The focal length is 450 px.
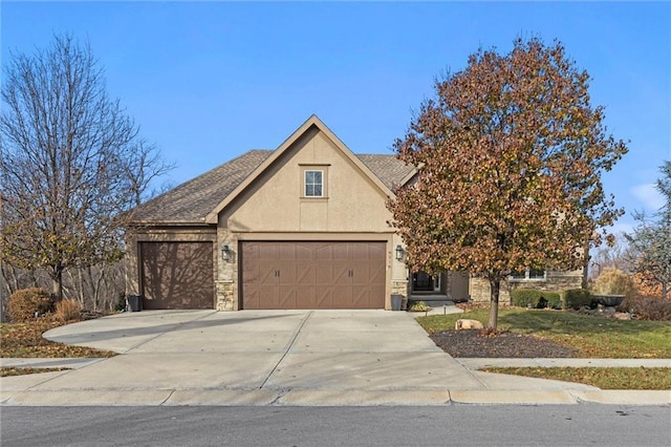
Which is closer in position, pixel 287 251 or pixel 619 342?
pixel 619 342

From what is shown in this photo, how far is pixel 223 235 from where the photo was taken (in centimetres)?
1631

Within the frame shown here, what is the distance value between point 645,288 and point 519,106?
15.2 metres

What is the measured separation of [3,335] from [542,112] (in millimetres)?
13560

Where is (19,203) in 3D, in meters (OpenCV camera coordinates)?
(-9.99, -0.65, 14.27)

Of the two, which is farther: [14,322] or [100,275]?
[100,275]

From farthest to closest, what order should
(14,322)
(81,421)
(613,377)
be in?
(14,322), (613,377), (81,421)

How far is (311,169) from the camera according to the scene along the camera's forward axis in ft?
53.4

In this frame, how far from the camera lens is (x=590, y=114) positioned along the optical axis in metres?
9.65

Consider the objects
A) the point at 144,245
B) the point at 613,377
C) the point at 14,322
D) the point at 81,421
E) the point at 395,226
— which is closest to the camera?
the point at 81,421

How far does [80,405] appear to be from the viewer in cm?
619

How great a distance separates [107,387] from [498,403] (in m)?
5.68

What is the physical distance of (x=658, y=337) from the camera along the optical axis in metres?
10.8

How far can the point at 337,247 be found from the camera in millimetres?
16391

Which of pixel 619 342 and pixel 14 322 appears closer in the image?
pixel 619 342

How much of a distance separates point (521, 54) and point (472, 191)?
340 centimetres

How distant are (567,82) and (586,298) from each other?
10900 millimetres

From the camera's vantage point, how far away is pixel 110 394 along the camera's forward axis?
651 centimetres

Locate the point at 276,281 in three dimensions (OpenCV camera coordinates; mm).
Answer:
(-2148, 2110, 16375)

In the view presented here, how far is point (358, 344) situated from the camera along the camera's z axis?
1000cm

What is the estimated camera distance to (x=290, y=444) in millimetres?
4781

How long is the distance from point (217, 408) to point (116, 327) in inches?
310

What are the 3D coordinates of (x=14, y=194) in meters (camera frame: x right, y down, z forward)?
(-10.38, -0.93, 14.59)
